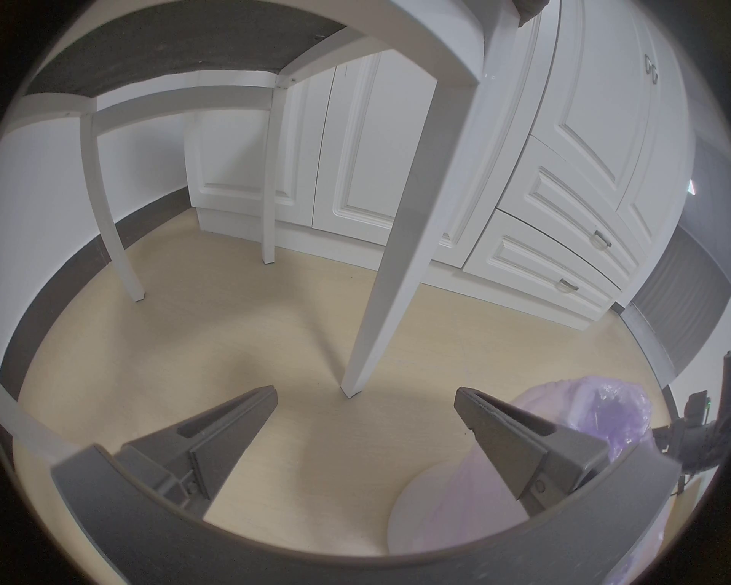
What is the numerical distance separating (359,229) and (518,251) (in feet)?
1.37

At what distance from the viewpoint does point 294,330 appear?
1.143 feet

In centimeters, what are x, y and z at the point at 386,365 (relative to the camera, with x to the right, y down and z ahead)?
(3.6, 12.8, 33.8)

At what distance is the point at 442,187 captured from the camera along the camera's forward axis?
91mm

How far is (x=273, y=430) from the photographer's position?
21.9 cm

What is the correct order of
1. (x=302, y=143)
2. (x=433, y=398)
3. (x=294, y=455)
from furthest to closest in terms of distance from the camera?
(x=302, y=143) > (x=433, y=398) > (x=294, y=455)

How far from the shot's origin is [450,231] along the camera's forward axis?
43.4 cm

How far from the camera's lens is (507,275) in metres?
0.48

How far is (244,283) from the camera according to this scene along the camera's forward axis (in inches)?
15.72

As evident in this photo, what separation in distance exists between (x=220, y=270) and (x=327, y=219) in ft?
0.95

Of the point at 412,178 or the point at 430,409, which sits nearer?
the point at 412,178

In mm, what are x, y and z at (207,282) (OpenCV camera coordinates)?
(-357, -25, 373)

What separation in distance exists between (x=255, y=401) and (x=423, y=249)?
122 mm

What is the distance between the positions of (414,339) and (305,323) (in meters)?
0.22

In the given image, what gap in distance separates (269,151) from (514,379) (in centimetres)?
69.5

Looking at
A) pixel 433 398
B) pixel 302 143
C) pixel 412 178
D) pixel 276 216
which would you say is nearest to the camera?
pixel 412 178

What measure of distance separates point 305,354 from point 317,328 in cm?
6.0

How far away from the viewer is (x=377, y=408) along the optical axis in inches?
10.94

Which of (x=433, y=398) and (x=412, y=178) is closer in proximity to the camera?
(x=412, y=178)

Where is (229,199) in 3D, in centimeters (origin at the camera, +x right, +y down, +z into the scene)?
(-35.5, -24.5, 42.3)

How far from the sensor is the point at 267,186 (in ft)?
1.11

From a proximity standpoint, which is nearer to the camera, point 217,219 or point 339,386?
point 339,386

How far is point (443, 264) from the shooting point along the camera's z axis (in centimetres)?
50.3
